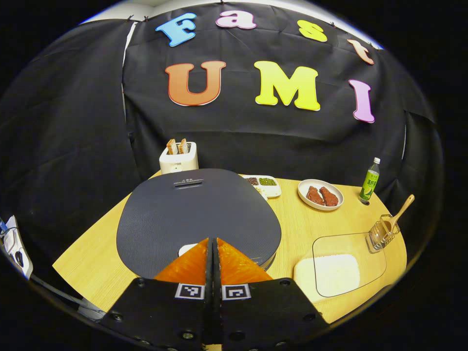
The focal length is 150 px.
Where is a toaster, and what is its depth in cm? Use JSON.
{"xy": [178, 158], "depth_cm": 45.1}
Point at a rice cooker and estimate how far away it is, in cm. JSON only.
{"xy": [195, 215], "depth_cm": 18.5}
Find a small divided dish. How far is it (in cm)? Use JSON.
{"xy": [263, 184], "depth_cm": 58.9}
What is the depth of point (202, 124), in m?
0.708
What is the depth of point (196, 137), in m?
0.739
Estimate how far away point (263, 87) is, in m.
0.603
